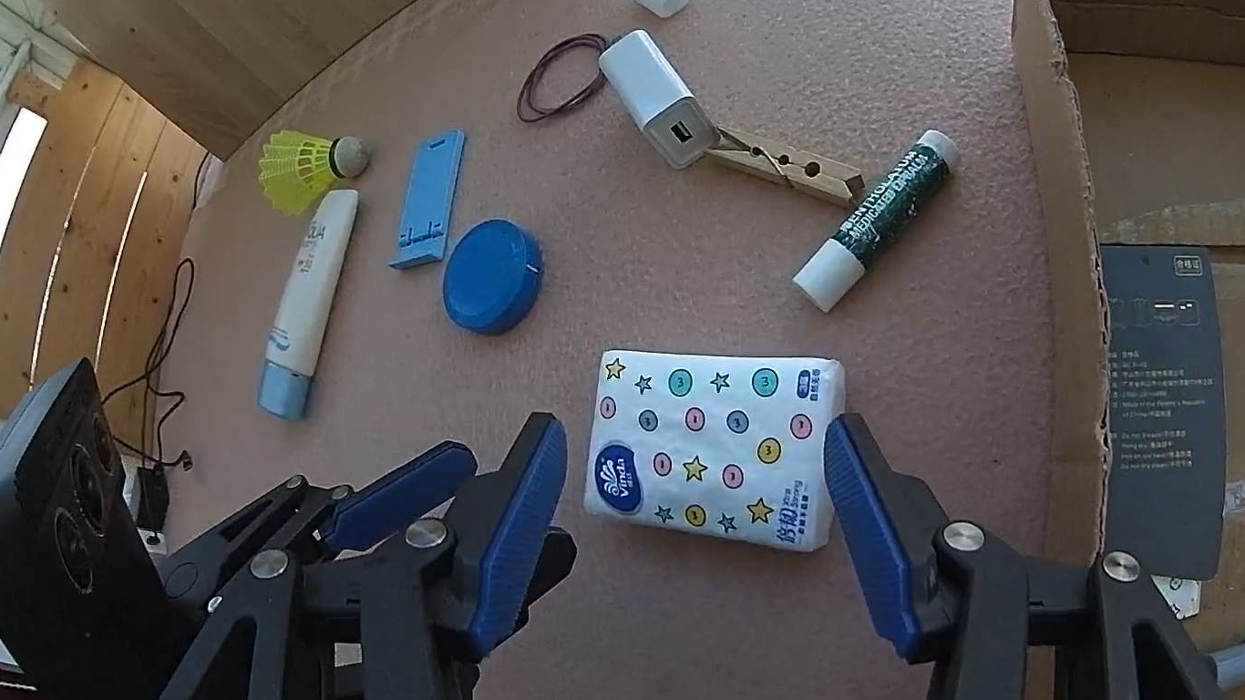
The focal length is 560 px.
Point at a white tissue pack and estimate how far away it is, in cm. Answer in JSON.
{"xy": [715, 450], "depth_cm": 15.1}
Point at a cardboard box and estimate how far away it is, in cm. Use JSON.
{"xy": [1055, 159], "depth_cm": 12.6}
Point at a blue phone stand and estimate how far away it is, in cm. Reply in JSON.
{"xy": [428, 200], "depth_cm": 27.4}
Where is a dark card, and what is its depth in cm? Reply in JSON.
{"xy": [1165, 405], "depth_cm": 11.2}
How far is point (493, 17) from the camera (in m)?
0.316
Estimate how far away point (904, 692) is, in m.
0.130
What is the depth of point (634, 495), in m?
0.158
